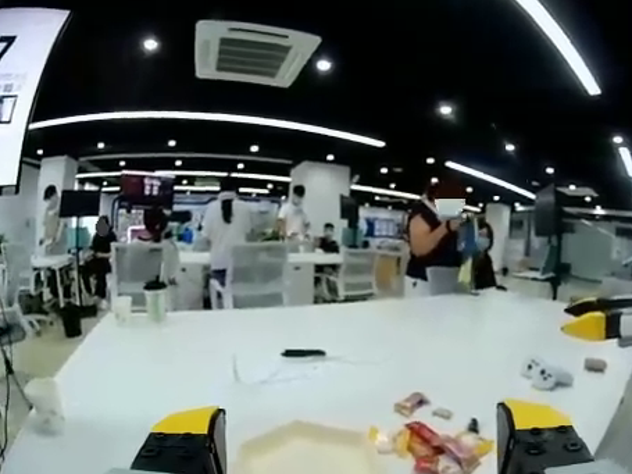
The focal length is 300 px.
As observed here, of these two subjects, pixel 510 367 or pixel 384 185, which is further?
pixel 384 185

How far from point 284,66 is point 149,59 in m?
1.53

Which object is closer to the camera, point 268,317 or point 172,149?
point 268,317

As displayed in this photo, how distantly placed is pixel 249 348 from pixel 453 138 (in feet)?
15.33

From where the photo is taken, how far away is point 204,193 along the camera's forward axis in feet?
19.71

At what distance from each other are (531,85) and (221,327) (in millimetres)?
3486

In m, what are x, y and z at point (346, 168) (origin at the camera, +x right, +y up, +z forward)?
(0.631, 1.475, 6.240)

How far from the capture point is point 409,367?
0.68 meters

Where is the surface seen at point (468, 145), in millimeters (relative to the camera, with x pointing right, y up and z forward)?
(2522, 1638, 4373)

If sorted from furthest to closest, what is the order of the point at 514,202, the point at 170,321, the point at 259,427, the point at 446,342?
the point at 514,202, the point at 170,321, the point at 446,342, the point at 259,427

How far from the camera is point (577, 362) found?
57.1cm

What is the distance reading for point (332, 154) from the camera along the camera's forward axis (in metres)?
6.16

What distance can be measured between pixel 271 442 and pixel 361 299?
9.617 feet

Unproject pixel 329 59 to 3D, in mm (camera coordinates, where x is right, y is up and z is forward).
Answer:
(74, 1717, 2471)

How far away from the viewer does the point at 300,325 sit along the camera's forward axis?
1013mm

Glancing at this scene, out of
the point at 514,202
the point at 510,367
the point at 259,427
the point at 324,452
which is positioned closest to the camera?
the point at 324,452

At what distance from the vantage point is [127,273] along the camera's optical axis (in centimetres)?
186.8

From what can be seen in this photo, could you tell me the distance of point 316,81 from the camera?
3.12 metres

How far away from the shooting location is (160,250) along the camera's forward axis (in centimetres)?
193.7

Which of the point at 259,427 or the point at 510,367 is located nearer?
the point at 259,427

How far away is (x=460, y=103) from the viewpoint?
3.13 m

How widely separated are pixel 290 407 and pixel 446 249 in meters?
1.50

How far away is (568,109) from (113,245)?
15.734 ft
